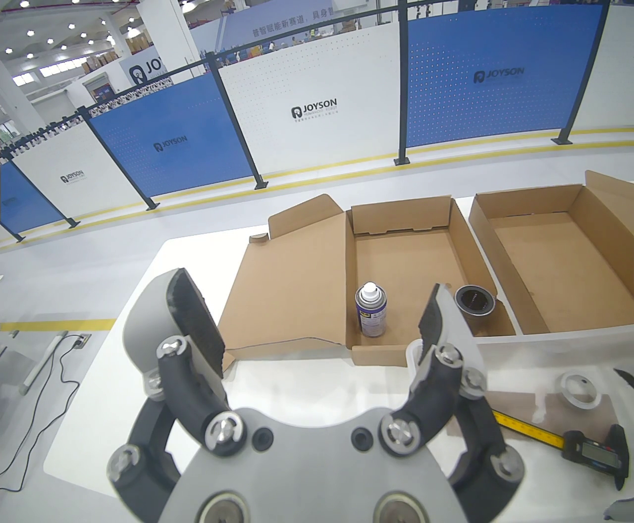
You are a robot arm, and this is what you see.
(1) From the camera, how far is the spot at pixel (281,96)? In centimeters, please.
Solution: I'd estimate 197.3 cm.
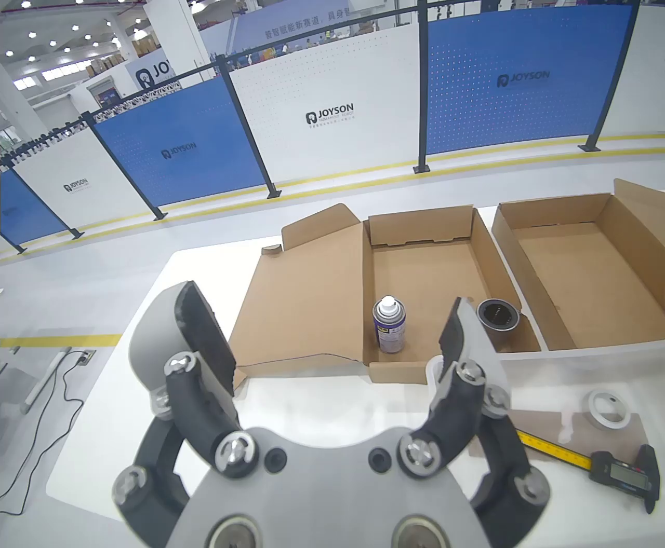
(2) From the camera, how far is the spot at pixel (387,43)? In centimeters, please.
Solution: I'd estimate 166.2 cm.
